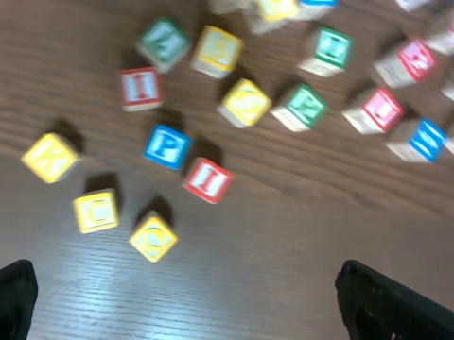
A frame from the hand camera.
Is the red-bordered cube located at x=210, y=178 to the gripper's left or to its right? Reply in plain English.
The answer is right.
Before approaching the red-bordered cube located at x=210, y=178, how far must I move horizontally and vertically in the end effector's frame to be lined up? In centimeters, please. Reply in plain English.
Move the gripper 2.3 centimeters right and 5.0 centimeters down.
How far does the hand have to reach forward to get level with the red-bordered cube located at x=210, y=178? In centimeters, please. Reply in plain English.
The red-bordered cube located at x=210, y=178: 16.3 centimeters.
